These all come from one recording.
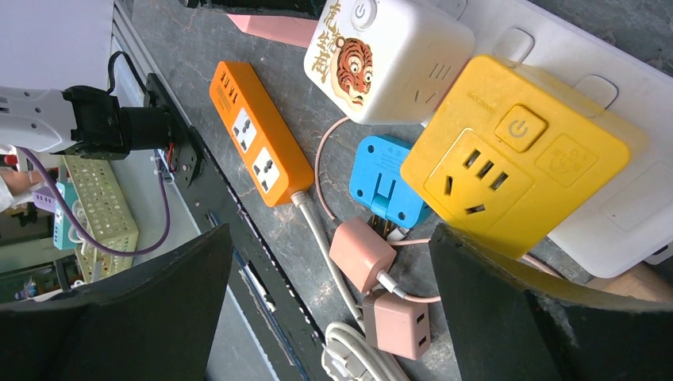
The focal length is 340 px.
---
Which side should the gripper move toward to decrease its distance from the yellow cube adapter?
right
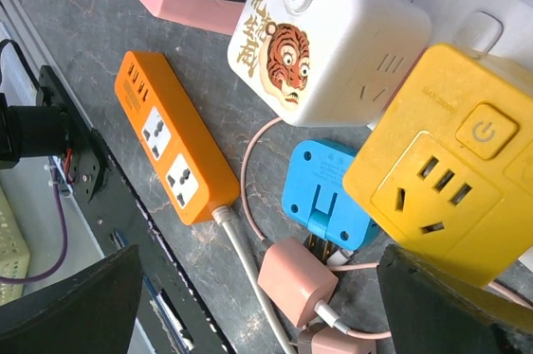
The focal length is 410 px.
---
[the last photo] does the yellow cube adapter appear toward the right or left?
right
